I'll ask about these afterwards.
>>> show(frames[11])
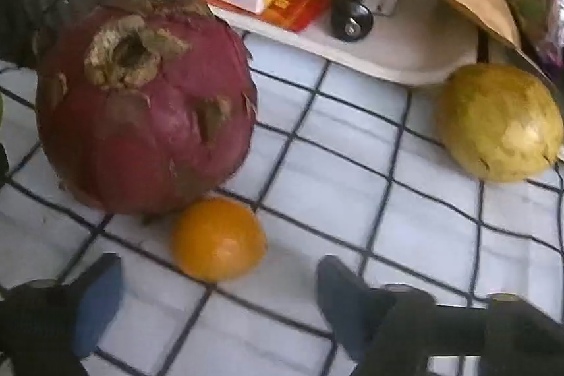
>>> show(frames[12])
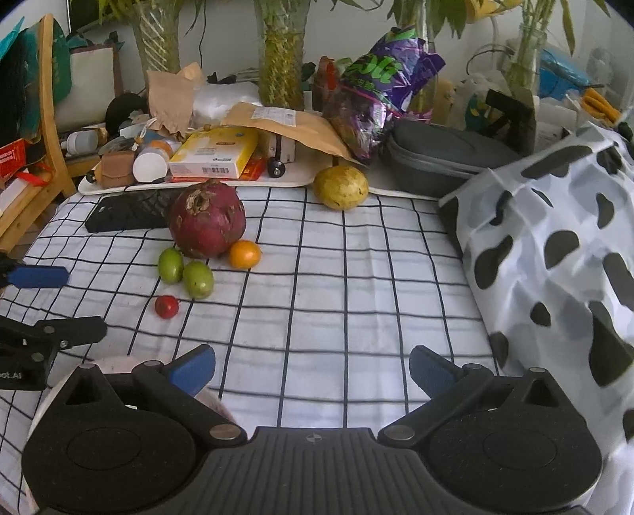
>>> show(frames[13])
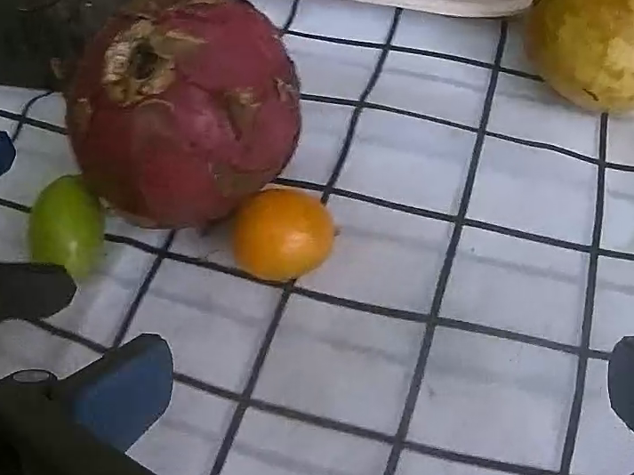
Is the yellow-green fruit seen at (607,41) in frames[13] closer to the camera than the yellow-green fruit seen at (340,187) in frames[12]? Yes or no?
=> yes
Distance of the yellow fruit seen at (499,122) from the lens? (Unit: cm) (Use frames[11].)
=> approx. 18.4 cm
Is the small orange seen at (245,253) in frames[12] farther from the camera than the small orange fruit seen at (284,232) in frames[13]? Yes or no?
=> yes
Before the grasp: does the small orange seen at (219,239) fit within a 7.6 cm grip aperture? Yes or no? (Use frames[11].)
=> yes
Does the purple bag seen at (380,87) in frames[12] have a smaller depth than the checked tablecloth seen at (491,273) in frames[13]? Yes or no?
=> no
